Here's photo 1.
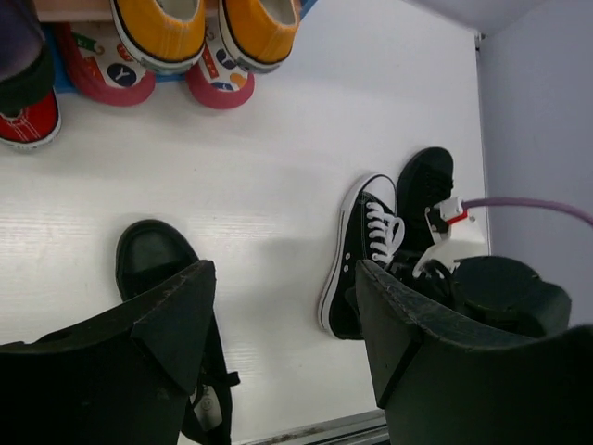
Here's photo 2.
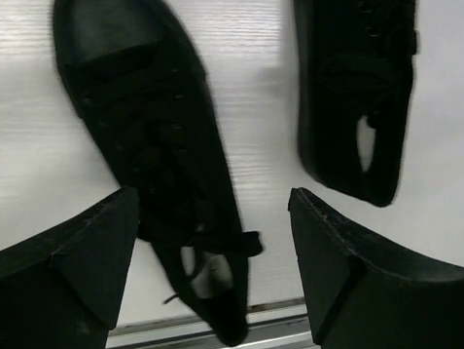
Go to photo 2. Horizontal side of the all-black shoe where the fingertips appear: right
